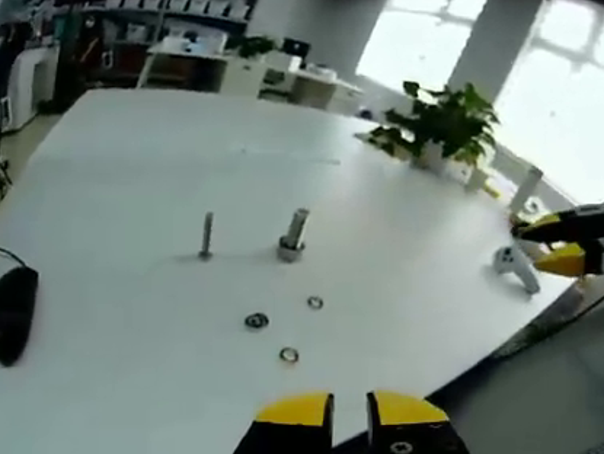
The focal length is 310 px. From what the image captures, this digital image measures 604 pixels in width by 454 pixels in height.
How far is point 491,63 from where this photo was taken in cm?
221.1

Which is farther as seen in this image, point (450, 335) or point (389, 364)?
point (450, 335)

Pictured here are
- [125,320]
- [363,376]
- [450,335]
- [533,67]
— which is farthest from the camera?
[533,67]

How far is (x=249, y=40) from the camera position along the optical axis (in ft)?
9.937

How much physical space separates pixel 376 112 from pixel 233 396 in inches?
157.35

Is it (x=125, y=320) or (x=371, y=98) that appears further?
(x=371, y=98)

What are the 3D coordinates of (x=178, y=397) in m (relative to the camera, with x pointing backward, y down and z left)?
(-0.214, 0.137, 0.108)

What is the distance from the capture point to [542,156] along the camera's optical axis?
1.982 metres

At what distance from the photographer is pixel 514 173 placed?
86.68 inches

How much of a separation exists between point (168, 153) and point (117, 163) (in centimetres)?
11.2

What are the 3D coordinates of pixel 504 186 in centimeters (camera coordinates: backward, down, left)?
(-146.2, -25.4, -112.5)

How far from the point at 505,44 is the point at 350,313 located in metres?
3.078

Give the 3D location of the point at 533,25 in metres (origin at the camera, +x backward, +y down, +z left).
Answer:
(-1.749, -1.937, -1.968)

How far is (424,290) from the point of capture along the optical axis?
1.414ft

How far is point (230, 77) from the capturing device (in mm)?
2803

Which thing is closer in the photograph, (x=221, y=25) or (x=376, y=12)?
(x=376, y=12)

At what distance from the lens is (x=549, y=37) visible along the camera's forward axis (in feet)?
5.614

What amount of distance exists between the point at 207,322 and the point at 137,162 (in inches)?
14.87

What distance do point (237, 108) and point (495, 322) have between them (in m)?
0.967

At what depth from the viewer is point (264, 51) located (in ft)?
10.001

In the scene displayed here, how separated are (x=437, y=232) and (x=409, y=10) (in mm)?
4016

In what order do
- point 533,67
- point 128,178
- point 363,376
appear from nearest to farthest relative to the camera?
point 363,376 < point 128,178 < point 533,67

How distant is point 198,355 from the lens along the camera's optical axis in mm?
254
